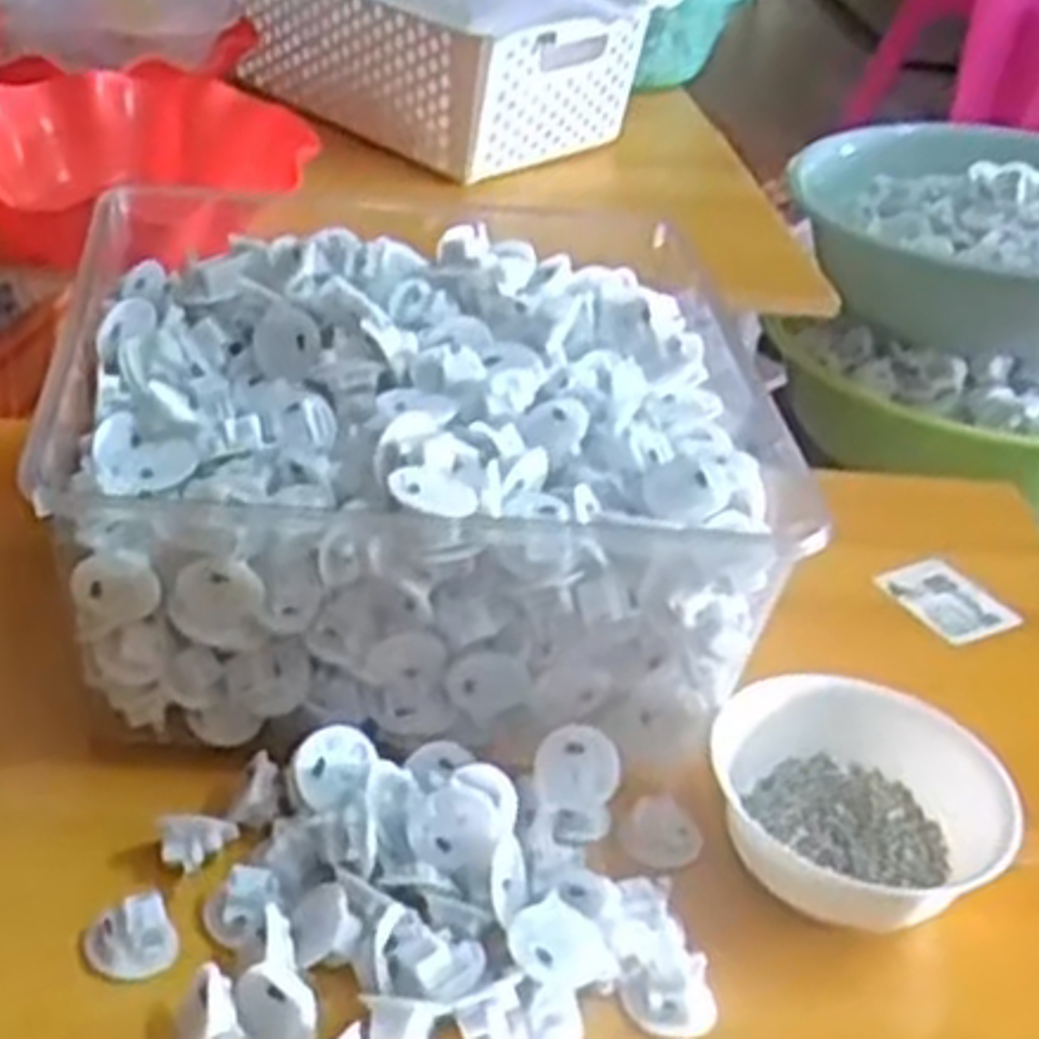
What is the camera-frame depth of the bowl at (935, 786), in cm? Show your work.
Opposite edges: (723, 806), (1024, 806)
Real span parallel to the image plane ~ 12.3 cm
Apparent span = 1024 - 723 = 301 px
Focal length ~ 1570 px
Depth = focal length * real span / apparent span = 1570 * 12.3 / 301 = 64.2 cm
